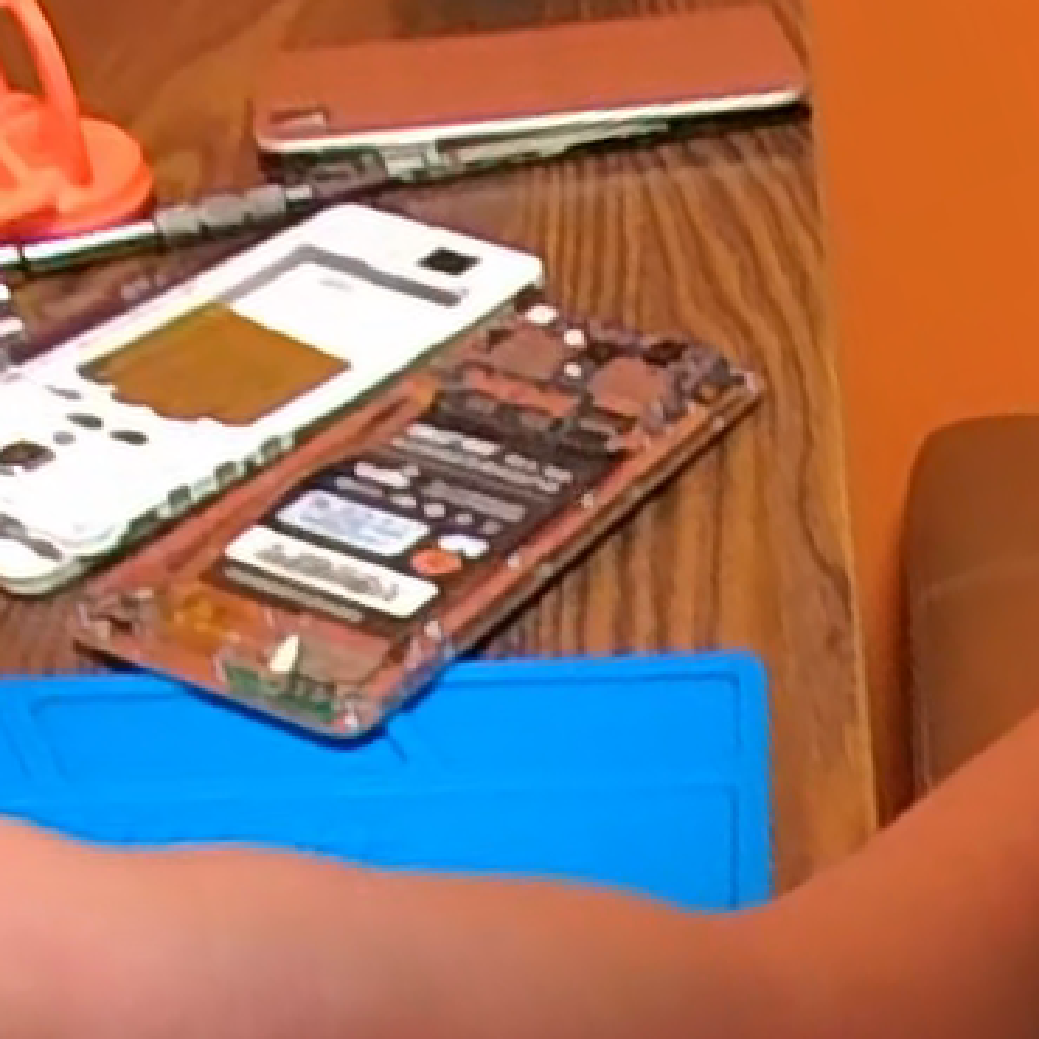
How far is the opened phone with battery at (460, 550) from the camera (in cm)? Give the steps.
Edges: (179, 684), (702, 342)
Actual size ~ 12.6 cm
Size in pixels = sqrt((702 - 179)**2 + (684 - 342)**2) = 625 px
Focal length ~ 1940 px
Distance from the camera = focal length * actual size / size in pixels = 1940 * 12.6 / 625 = 39.1 cm
